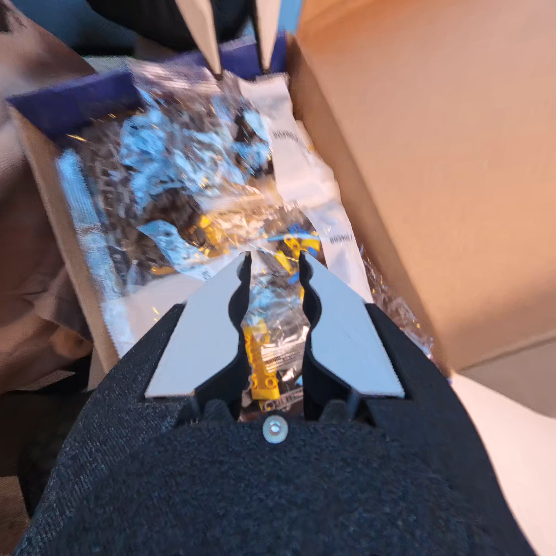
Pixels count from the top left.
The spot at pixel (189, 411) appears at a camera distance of 61 millimeters.
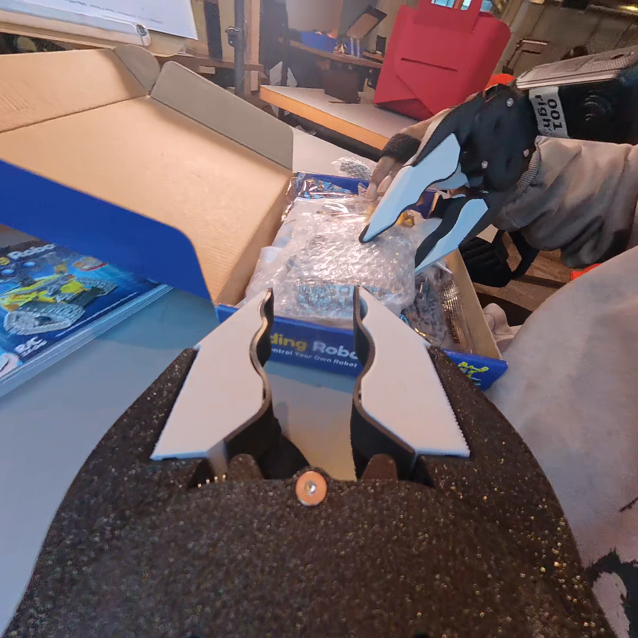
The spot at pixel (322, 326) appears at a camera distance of 201 millimeters.
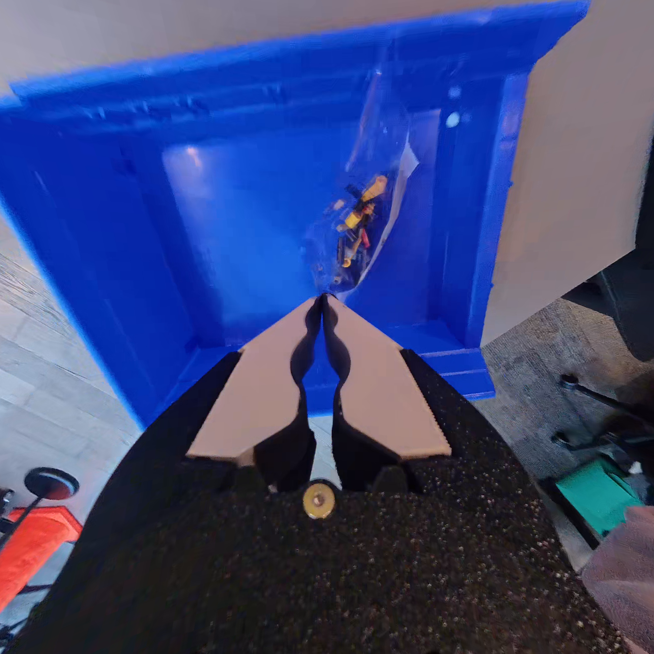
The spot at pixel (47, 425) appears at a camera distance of 1251 millimeters.
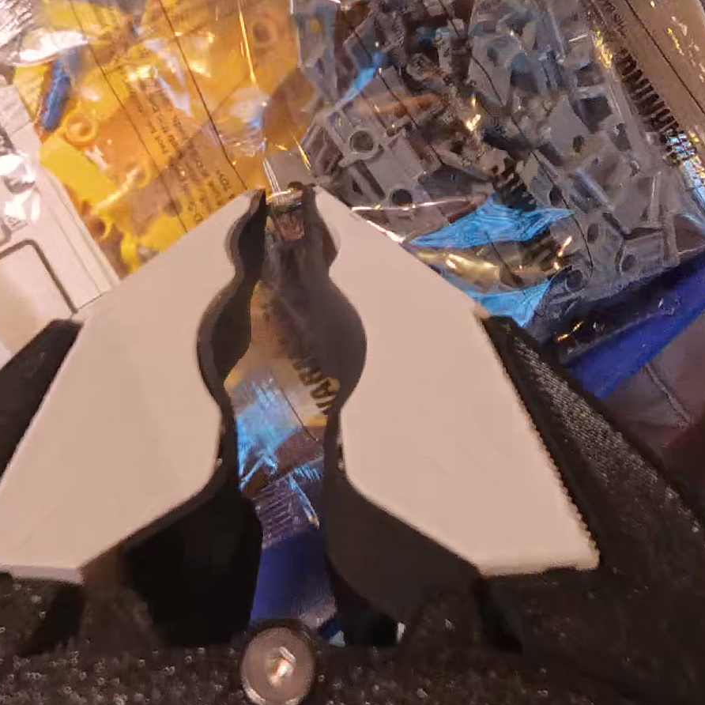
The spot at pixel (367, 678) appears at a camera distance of 56 millimeters.
